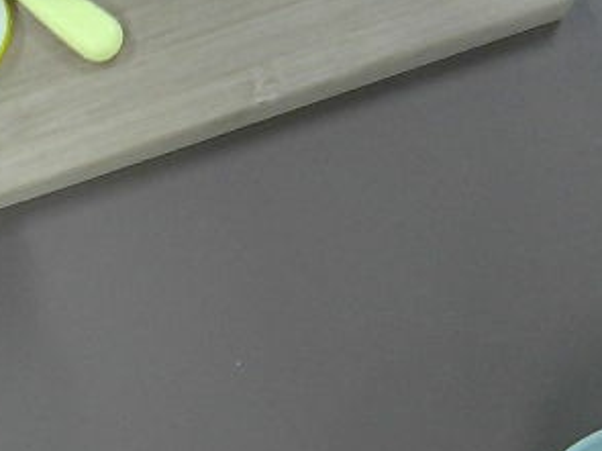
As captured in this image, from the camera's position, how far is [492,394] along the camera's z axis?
0.417m

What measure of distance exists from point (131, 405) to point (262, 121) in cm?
14.3

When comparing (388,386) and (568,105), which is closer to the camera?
(388,386)

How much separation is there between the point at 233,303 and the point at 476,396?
11.3 cm

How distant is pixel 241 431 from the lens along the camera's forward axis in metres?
0.407

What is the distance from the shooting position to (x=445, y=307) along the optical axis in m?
0.425

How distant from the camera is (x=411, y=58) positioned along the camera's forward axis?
17.42 inches

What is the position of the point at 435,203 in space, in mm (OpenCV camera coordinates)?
(60, -10, 438)

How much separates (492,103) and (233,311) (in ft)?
0.498

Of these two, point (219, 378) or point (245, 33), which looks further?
point (245, 33)

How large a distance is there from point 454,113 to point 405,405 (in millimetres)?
135

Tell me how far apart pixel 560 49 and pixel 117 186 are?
0.212 m

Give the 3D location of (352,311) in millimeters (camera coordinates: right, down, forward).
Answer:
(22, 38, 423)

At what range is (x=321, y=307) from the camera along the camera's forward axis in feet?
1.387

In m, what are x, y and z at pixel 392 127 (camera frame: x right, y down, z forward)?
(0.041, -0.044, 0.447)

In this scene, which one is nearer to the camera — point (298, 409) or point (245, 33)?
point (298, 409)

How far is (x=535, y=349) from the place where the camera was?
1.387 ft

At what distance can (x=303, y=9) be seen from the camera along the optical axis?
0.443m

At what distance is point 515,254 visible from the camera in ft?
1.421

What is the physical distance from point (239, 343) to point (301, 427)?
0.149ft

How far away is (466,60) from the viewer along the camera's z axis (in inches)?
17.97
